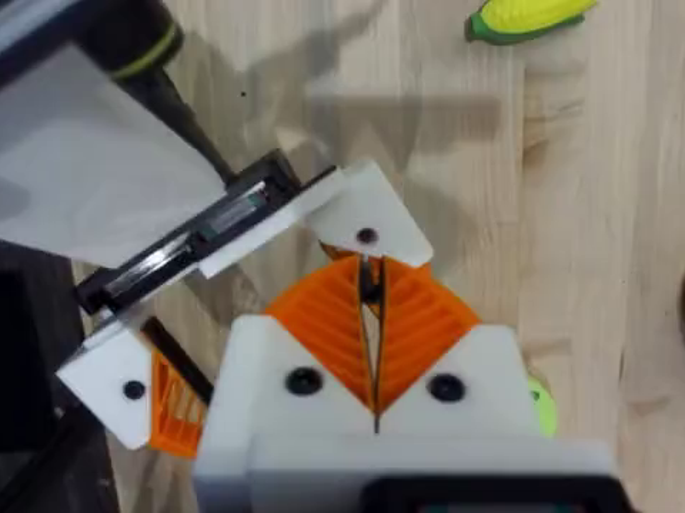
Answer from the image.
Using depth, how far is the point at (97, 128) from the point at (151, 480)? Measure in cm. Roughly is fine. 42 cm.
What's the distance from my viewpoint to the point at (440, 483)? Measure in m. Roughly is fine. 0.10 m.
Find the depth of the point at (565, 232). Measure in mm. 410 mm.
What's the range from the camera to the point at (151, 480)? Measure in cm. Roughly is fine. 48 cm.
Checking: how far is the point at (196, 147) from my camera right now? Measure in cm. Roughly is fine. 21 cm.
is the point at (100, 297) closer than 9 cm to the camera Nope.
